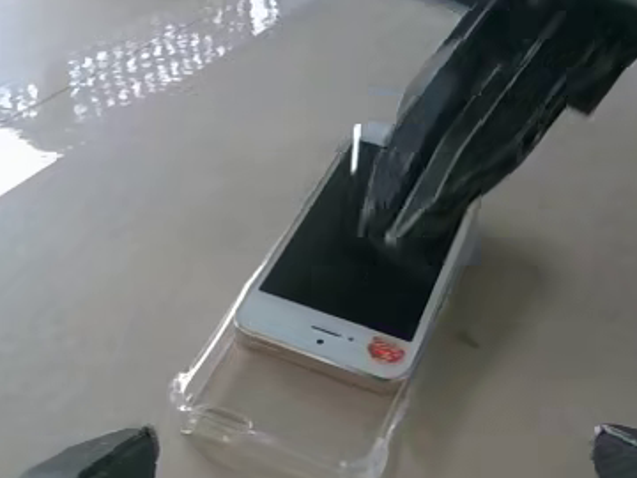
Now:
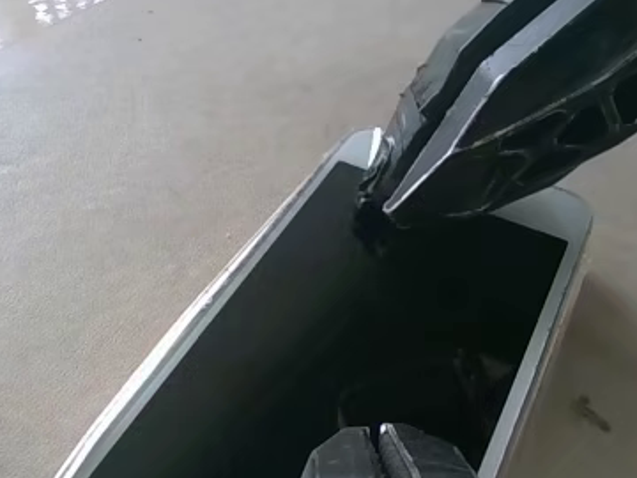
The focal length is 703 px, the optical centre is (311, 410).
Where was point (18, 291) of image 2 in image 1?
[117, 281]
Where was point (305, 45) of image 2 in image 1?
[274, 129]
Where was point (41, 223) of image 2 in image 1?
[124, 245]
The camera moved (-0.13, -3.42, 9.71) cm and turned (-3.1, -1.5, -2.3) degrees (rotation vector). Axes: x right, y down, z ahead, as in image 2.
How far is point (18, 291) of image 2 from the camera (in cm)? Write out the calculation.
In image 1: (117, 281)
Lens distortion: small
Without the rotation = (117, 281) rotated by (3.1, 1.5, 2.3) degrees = (141, 235)
Parallax in x = 141 - 18 = 123 px
Pixels from centre = 141 - 311 = -170 px
Depth = (focal length * move right - pixels from centre * move ahead) / parallax = (703 * (-0.13) - (-170) * 9.71) / 123 = (-91.39 - (-1650.7)) / 123 = 1559.31 / 123 = 12.7 cm
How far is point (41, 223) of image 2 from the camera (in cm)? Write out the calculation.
In image 1: (124, 245)
Lens distortion: small
Without the rotation = (124, 245) rotated by (3.1, 1.5, 2.3) degrees = (149, 198)
Parallax in x = 149 - 41 = 108 px
Pixels from centre = 149 - 311 = -162 px
Depth = (focal length * move right - pixels from centre * move ahead) / parallax = (703 * (-0.13) - (-162) * 9.71) / 108 = (-91.39 - (-1573.02)) / 108 = 1481.63 / 108 = 13.7 cm
